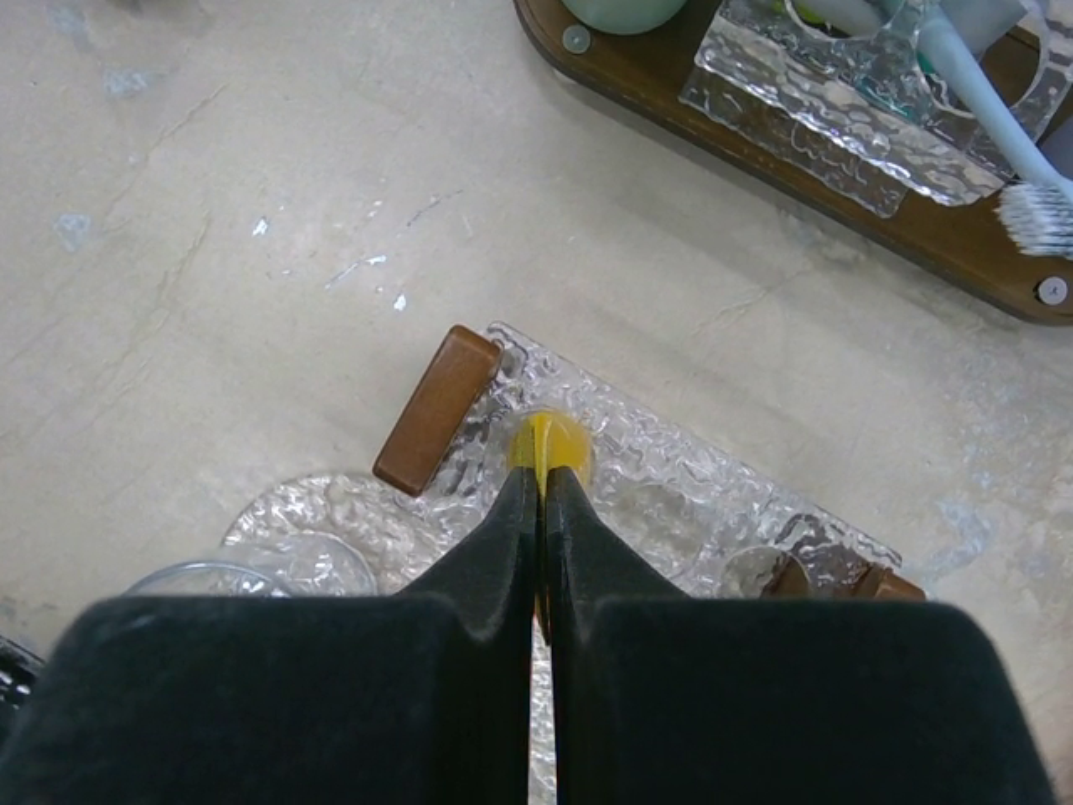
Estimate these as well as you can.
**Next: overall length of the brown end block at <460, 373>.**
58 millimeters

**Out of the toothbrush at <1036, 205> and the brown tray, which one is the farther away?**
the brown tray

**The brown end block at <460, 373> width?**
19 millimeters

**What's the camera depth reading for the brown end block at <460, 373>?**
220 millimeters

